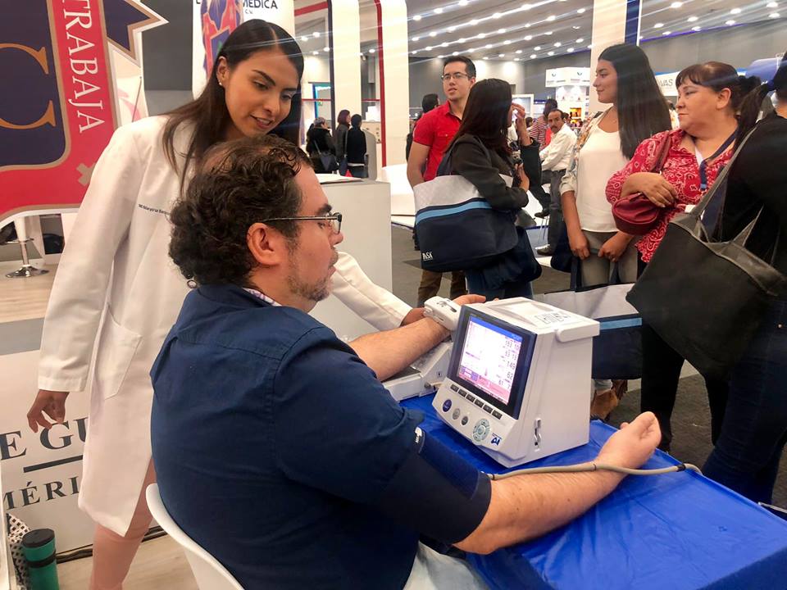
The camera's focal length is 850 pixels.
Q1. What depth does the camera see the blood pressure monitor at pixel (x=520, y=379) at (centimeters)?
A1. 153.3 cm.

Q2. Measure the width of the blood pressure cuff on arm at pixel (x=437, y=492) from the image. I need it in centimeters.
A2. 13.9 cm.

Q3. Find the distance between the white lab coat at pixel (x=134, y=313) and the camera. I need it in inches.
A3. 69.7 in.

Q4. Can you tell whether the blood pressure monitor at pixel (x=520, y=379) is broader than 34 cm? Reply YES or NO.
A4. NO.

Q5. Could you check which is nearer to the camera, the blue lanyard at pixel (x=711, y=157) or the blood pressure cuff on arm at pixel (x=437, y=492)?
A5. The blood pressure cuff on arm.

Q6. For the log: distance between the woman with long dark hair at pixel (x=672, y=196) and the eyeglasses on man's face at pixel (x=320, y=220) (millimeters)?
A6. 1310 mm.

